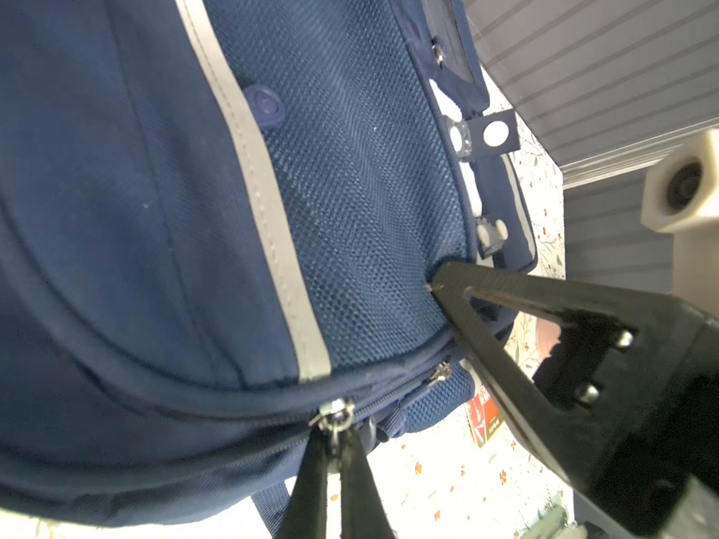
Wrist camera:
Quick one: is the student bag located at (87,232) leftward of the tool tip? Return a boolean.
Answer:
true
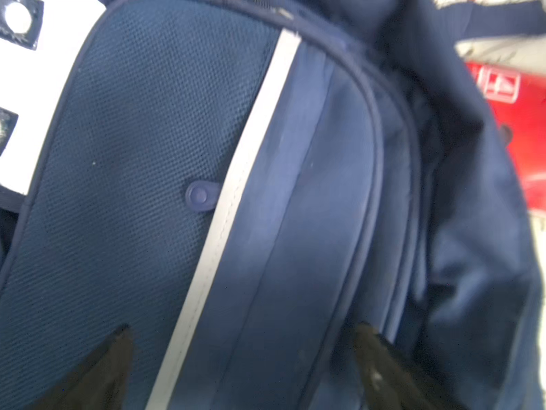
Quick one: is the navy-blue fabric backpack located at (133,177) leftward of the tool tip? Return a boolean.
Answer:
true
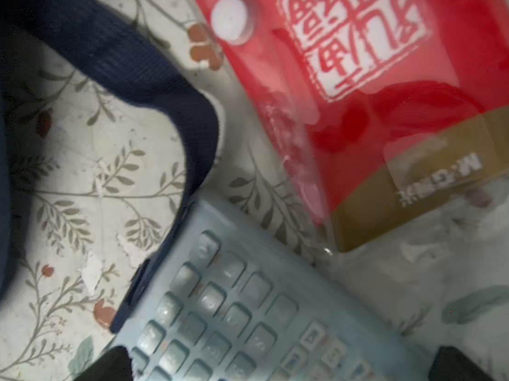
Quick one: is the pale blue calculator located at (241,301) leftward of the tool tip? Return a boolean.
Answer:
true
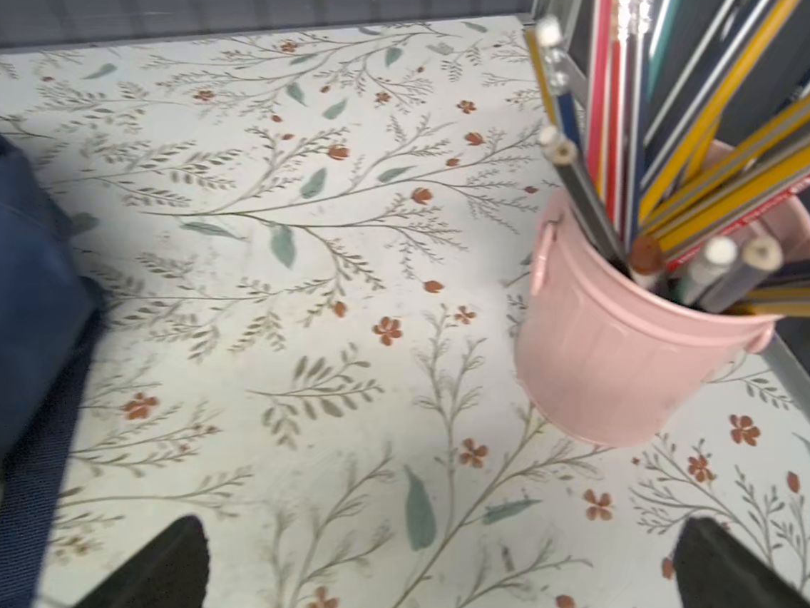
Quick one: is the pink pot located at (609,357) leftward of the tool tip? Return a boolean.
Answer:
false
